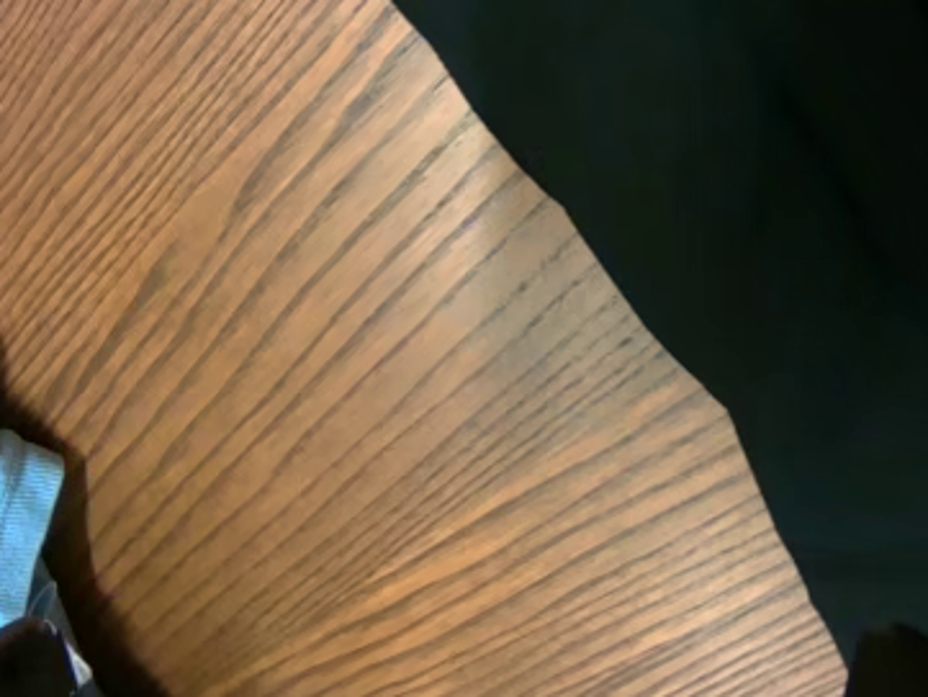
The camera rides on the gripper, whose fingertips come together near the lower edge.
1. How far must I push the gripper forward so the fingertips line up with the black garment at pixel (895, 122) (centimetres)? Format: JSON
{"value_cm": 10.4}
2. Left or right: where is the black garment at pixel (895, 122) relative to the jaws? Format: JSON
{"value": "right"}
